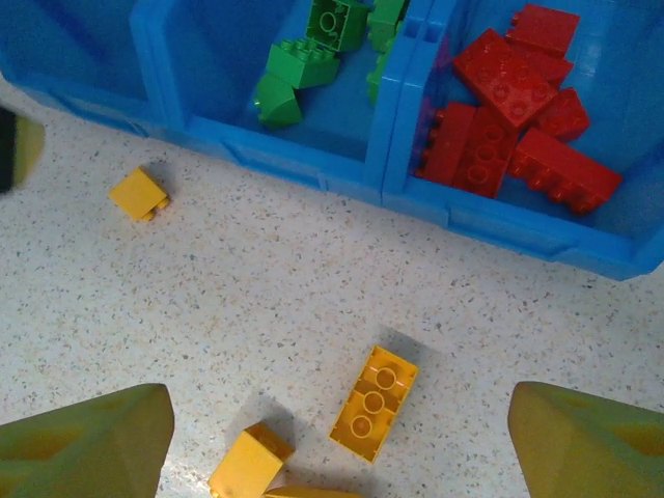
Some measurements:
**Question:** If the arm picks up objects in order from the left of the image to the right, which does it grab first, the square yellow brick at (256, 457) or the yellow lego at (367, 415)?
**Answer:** The square yellow brick

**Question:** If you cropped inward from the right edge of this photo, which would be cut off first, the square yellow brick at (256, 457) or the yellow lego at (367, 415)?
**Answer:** The yellow lego

